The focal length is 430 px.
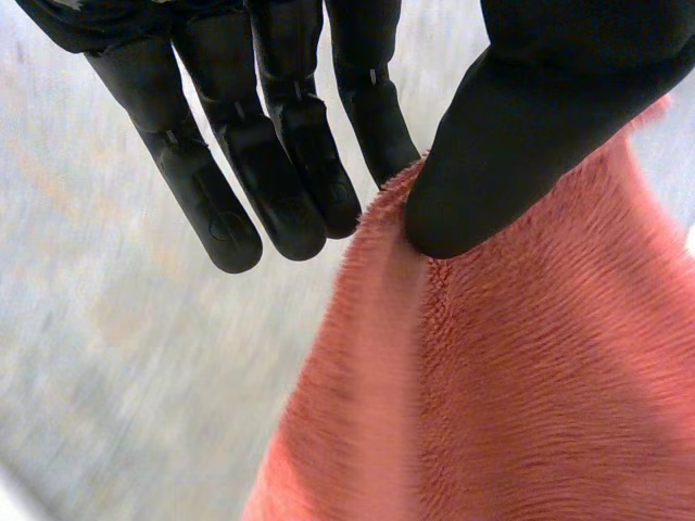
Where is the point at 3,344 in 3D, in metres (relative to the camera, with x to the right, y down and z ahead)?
(-0.372, 0.087, 0.455)

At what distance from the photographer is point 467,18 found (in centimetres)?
60.0

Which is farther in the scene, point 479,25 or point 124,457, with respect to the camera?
point 479,25

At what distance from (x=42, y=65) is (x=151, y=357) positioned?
37.2 cm

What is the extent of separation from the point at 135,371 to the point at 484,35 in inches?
24.91

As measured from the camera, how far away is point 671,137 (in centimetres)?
61.9

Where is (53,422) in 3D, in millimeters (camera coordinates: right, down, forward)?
(-315, 170, 451)

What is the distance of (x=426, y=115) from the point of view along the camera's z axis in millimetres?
568

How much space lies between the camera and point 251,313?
0.497m

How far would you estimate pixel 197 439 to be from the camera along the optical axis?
1.539ft

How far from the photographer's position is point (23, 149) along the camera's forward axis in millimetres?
487

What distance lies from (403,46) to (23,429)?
0.645 m

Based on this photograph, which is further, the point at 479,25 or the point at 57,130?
the point at 479,25

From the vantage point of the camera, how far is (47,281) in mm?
470

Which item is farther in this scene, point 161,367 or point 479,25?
point 479,25

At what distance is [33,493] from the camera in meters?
0.439

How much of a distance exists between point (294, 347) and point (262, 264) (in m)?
0.106

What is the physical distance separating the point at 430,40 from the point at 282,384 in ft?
1.629

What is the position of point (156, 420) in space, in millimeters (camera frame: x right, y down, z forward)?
(-211, 172, 466)

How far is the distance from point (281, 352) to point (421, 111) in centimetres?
36.1

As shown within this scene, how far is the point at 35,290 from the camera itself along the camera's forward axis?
0.467 m
